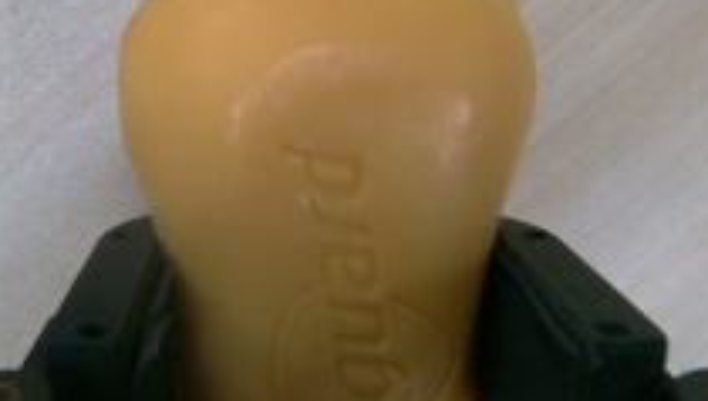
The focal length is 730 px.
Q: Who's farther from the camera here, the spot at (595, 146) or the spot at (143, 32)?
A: The spot at (595, 146).
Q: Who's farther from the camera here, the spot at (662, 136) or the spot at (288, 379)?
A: The spot at (662, 136).
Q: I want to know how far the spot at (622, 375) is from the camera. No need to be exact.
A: Roughly 0.07 meters.
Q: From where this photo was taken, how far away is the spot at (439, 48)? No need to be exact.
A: Roughly 0.08 meters.
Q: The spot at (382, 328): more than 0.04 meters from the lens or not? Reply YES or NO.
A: YES.
